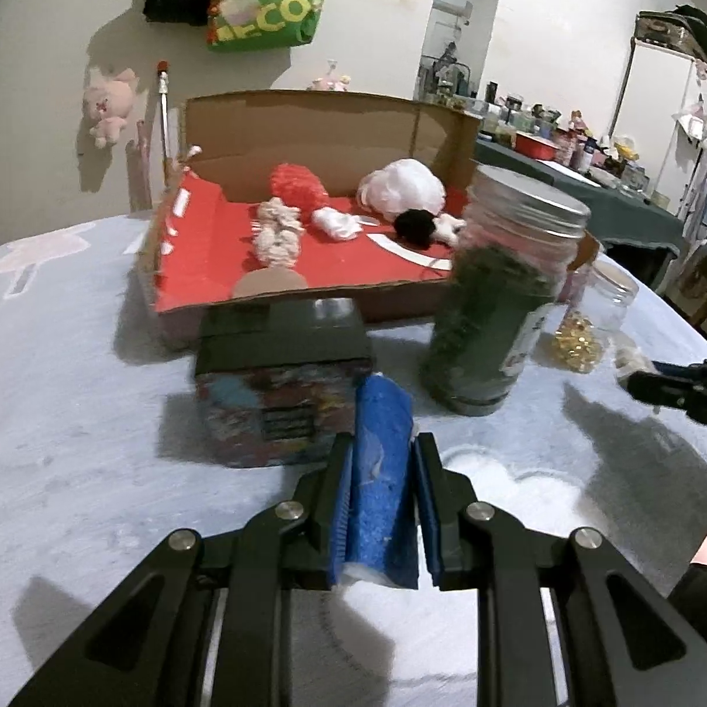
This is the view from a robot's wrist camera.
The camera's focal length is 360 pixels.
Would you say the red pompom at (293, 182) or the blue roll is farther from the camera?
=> The red pompom.
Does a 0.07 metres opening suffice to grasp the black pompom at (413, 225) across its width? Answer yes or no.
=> Yes.
